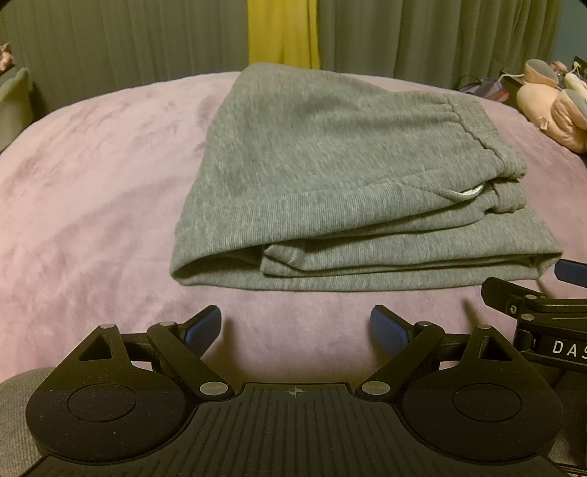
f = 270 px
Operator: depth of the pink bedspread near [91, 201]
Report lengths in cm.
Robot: It's about 24.6cm away.
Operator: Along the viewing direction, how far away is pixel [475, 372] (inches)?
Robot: Pixel [475, 372] sits about 2.3in away.
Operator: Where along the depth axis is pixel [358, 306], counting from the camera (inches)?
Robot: 7.2in or so.
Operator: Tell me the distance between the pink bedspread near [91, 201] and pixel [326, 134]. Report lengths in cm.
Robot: About 26.3cm apart.
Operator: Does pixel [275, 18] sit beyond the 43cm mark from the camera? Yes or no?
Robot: Yes.
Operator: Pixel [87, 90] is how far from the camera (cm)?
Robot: It's about 100.1cm away.
